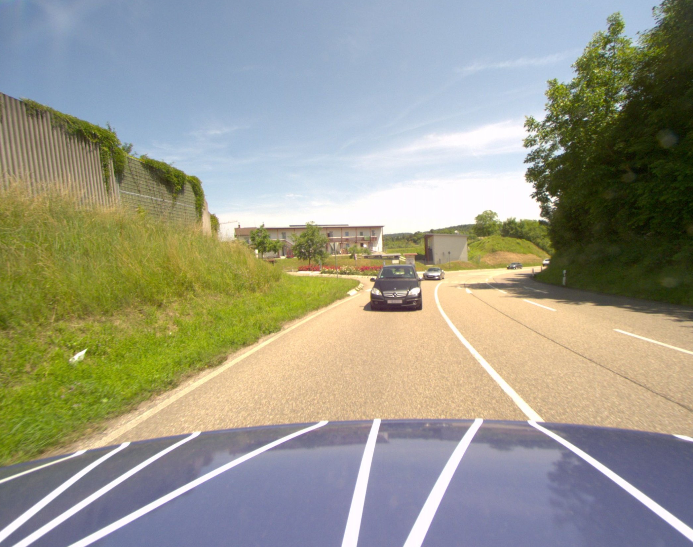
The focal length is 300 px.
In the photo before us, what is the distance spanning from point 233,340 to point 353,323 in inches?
134

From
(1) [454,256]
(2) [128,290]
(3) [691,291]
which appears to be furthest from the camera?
(1) [454,256]

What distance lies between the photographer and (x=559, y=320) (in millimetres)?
9239

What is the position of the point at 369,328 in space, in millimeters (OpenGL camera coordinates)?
(704, -1566, -8590)

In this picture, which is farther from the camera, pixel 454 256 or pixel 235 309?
pixel 454 256

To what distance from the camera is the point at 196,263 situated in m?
9.99

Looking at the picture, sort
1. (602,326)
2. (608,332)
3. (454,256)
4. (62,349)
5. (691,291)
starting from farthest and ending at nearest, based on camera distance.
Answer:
(454,256) → (691,291) → (602,326) → (608,332) → (62,349)

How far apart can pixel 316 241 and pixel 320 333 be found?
1599 inches

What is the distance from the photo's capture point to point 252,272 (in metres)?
11.9

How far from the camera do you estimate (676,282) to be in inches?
432

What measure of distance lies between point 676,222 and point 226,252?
19.6 m

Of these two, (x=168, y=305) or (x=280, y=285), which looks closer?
(x=168, y=305)

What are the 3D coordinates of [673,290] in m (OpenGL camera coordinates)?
(13.26, -0.67, -10.83)

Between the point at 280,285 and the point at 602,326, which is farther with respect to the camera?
the point at 280,285

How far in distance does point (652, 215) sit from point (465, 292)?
399 inches

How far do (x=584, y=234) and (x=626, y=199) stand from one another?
34.0ft

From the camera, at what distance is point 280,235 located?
67.7 m

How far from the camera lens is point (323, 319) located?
9644mm

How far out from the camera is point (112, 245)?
27.0 ft

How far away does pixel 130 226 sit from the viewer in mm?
10318

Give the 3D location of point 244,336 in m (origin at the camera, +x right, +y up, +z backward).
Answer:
(-2.14, -1.34, -6.76)

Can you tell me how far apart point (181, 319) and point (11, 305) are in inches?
112

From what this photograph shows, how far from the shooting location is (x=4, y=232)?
255 inches
